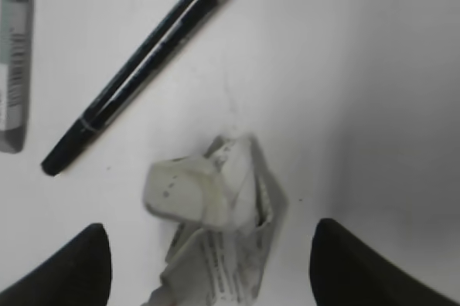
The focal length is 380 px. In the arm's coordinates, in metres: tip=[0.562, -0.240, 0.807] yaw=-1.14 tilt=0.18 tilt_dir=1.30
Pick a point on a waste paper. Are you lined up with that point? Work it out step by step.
Waste paper: at (214, 232)
Going straight down, the gripper lands at: (214, 241)
Gap right in the image ~ 0.000 m
Gap up in the image ~ 0.003 m
Image right, in the arm's axes = (cos(yaw), sin(yaw)) = (cos(-1.14), sin(-1.14)) = (0.418, -0.909)
Image up, in the arm's axes = (-sin(yaw), cos(yaw)) = (0.909, 0.418)
Move = gap right * image right + gap up * image up = 0.000 * (0.418, -0.909) + 0.003 * (0.909, 0.418) = (0.003, 0.001) m
New position = tip + move = (0.562, -0.240) + (0.003, 0.001) = (0.565, -0.239) m
Distance to move = sqrt(0.003**2 + 0.001**2) = 0.003 m
Lined up (within 0.02 m)? 0.003 < 0.02, so yes
